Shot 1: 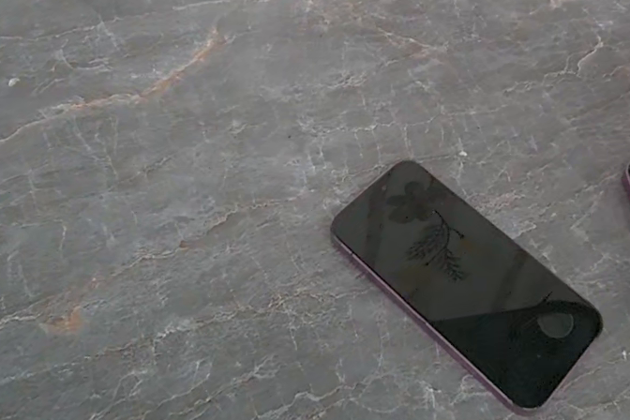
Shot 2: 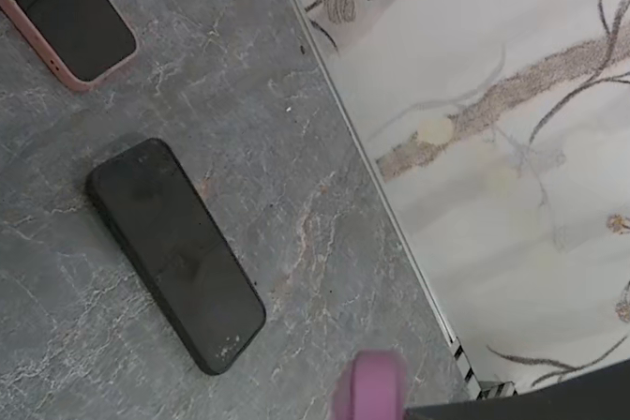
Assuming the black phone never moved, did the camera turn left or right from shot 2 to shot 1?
left
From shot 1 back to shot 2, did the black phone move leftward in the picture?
yes
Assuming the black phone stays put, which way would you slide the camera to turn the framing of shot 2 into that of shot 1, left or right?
left
